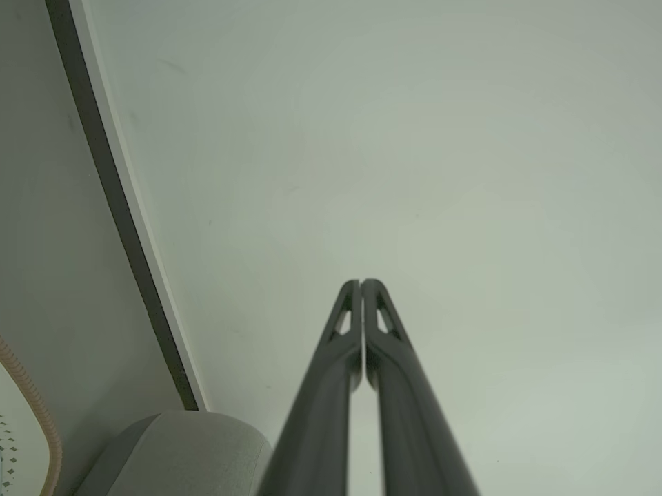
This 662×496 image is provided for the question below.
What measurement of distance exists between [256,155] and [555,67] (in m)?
0.52

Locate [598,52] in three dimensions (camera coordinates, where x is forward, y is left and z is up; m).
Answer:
(0.497, -0.424, 0.312)

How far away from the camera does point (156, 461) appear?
57.9cm

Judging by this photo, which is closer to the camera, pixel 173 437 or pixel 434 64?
pixel 434 64

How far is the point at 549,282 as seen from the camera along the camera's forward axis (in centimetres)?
68.4

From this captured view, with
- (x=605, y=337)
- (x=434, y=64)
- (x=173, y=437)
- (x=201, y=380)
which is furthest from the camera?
(x=201, y=380)

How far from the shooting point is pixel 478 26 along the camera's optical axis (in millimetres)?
505

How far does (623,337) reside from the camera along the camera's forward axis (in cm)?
72.2

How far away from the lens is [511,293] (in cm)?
70.7

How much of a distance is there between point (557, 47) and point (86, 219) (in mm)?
863

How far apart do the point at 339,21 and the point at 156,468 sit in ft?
2.62

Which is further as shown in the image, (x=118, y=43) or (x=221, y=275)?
(x=221, y=275)

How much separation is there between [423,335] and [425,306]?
0.278 ft

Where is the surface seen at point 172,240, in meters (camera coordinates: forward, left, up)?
(0.728, 0.333, 0.016)

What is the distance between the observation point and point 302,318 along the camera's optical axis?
790 millimetres

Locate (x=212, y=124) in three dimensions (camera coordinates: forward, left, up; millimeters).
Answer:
(613, 208, 218)

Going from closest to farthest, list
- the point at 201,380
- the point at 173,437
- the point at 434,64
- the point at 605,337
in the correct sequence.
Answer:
the point at 434,64 < the point at 173,437 < the point at 605,337 < the point at 201,380

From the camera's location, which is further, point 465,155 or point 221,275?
point 221,275

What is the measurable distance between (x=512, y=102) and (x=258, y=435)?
0.79m

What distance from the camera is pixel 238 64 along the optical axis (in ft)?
1.86

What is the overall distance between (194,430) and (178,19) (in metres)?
0.72

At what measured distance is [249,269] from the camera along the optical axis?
743 mm

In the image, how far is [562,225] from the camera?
2.059 ft
